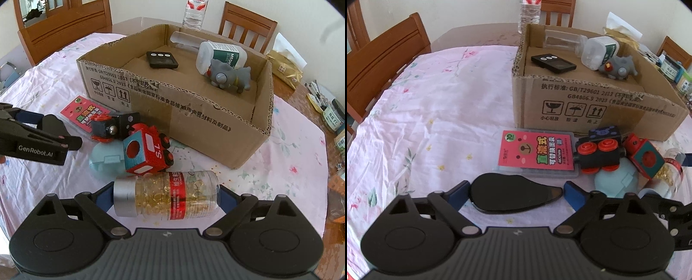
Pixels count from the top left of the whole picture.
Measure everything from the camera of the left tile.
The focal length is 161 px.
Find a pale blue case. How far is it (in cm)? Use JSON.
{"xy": [105, 160], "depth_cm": 16.0}
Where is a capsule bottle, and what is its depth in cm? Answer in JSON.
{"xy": [166, 197], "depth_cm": 11.5}
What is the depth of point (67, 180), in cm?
16.4
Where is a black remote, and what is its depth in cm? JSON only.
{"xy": [162, 59], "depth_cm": 26.7}
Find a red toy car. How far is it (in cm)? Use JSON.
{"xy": [149, 154], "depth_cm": 13.9}
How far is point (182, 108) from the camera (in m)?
0.152
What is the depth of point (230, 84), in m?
0.227
